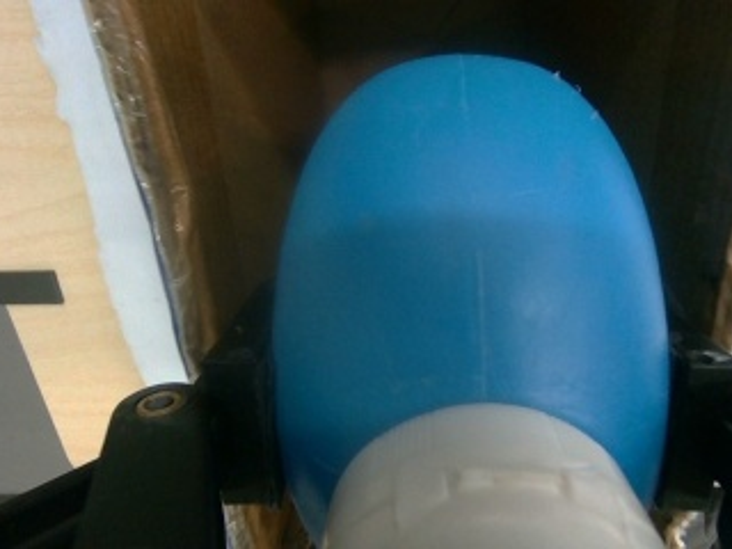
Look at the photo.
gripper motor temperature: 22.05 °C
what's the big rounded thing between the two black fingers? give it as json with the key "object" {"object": "bottle"}
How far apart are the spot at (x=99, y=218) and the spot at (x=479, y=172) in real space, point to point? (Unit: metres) 0.255
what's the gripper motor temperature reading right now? 22.05 °C
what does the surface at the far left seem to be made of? it looks like light-coloured wood.
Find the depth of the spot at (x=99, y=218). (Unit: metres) 0.270
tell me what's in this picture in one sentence a black gripper is holding a blue bottle with a whitish cap over what looks like a cardboard box, with a light wooden surface off to the left.
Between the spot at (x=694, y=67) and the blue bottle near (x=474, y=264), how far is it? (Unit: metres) 0.060
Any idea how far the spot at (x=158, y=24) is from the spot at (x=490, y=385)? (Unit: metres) 0.076
